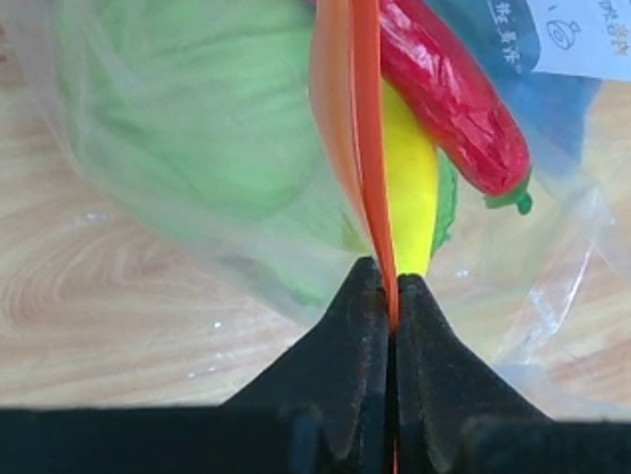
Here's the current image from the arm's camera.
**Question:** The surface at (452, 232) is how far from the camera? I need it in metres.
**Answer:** 0.410 meters

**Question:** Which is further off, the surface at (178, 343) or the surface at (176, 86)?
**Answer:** the surface at (178, 343)

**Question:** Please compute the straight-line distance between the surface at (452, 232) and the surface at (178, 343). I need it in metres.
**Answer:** 0.151 meters

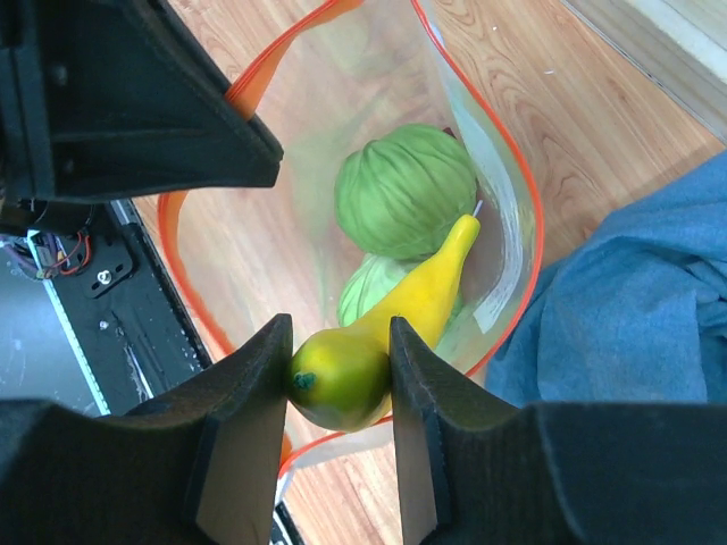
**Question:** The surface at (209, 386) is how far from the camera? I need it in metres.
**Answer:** 0.086 meters

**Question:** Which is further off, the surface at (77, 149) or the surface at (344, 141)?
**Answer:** the surface at (344, 141)

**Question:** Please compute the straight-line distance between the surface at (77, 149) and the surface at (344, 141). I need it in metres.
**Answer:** 0.304 meters

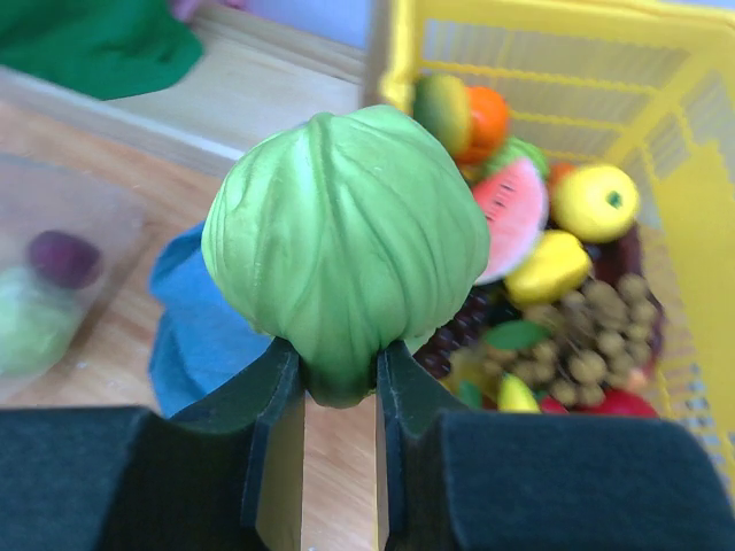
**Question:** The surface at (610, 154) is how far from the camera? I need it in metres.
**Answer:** 0.522 meters

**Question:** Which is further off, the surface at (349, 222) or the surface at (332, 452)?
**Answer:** the surface at (332, 452)

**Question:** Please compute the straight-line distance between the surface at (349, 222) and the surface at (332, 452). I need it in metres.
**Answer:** 0.381 meters

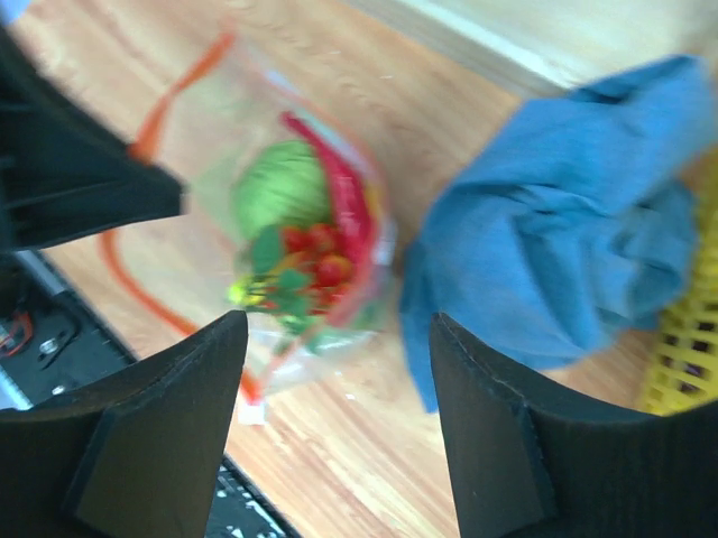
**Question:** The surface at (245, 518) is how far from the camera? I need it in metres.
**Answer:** 0.449 meters

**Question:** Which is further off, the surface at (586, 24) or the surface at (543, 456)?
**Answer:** the surface at (586, 24)

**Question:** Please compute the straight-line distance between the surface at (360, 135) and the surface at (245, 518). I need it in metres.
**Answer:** 0.419 meters

